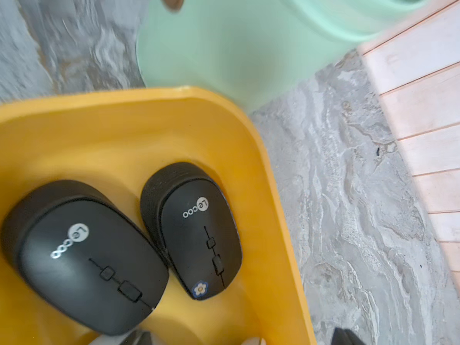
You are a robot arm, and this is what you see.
Determine if the end effector, advanced 4.3 centimetres along its pointing direction, would still be short of the black mouse at [185, 210]. Yes or no? -> yes
Calculate the tool-frame translation, excluding approach, that aligns the gripper with the black mouse at [185, 210]. A rough figure will do. Say it as you would aloud. -> four centimetres to the left; zero centimetres up
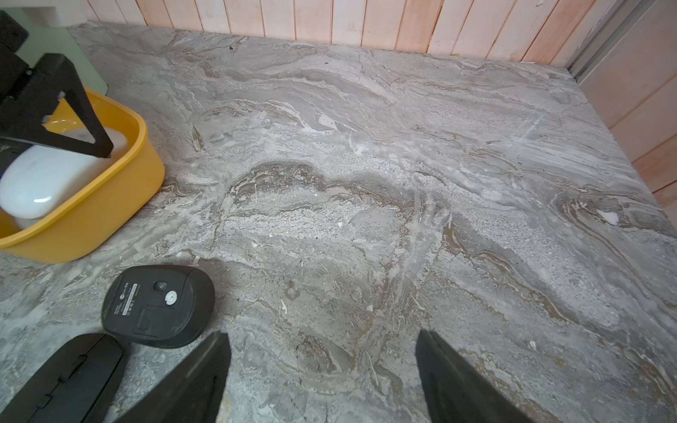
Calculate the tool-frame translation, excluding approach, that aligns the gripper with the mouse at [69, 391]. A rough figure will do. Say it as you would aloud. -> nineteen centimetres to the left; ten centimetres down
